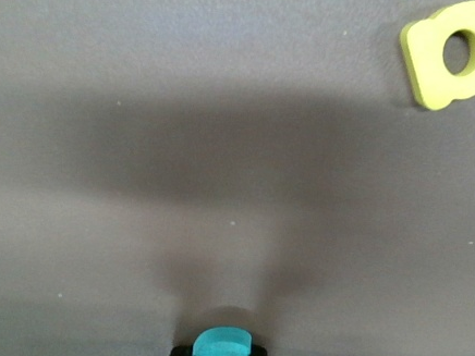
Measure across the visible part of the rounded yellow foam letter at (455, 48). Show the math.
Actual size: about 2.4 cm
Endpoints: (441, 10), (474, 95)
Size in the image = sqrt((474 - 441)^2 + (95 - 10)^2) = 91 px
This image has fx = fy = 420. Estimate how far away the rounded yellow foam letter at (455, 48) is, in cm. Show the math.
Depth = focal length * actual size / size in the image = 420 * 2.4 / 91 = 11.1 cm
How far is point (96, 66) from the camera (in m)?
0.118
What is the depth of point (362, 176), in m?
0.129
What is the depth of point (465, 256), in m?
0.139
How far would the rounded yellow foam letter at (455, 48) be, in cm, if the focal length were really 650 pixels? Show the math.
Depth = focal length * actual size / size in the image = 650 * 2.4 / 91 = 17.1 cm
